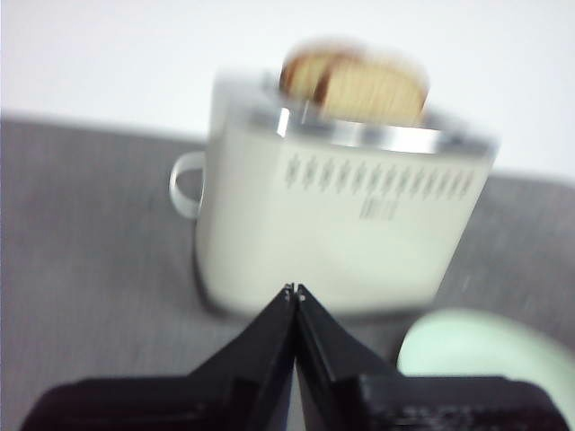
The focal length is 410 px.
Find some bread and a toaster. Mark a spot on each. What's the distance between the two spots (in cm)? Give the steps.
Bread: pixel (359, 85), depth ≈ 33.2 cm
Toaster: pixel (341, 215), depth ≈ 32.5 cm
Offset in the image plane ≈ 10.7 cm
Depth offset = 33.2 - 32.5 = 0.7 cm
Total distance = √(offset in the image plane² + depth offset²) = √(10.7² + 0.7²) = 10.7 cm
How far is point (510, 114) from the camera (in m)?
0.952
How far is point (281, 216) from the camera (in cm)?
31.2
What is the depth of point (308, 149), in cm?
29.1
